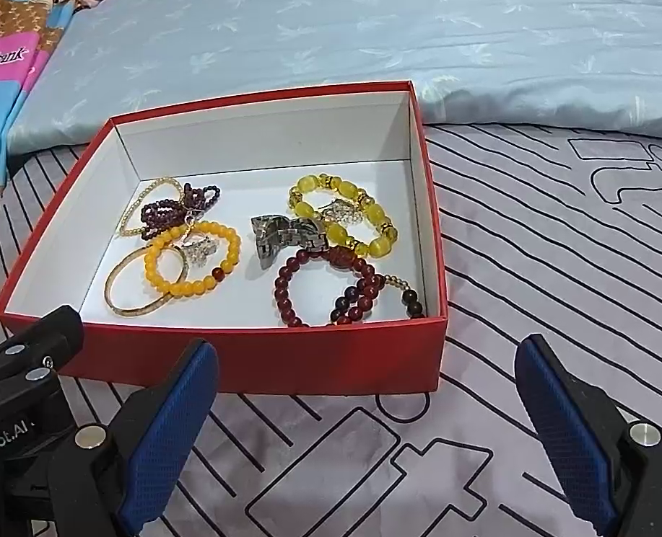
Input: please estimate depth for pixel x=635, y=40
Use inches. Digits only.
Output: 14.4
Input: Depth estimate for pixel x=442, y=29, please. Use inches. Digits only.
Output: 15.2
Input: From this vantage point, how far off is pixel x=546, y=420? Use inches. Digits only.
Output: 3.6
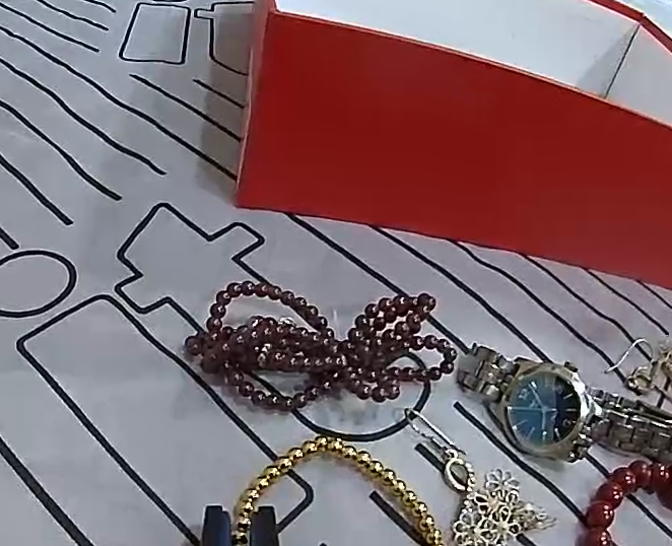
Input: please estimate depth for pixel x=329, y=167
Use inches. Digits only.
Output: 7.3
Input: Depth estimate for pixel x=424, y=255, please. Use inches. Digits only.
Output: 7.8
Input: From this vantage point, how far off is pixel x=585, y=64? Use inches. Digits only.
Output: 13.7
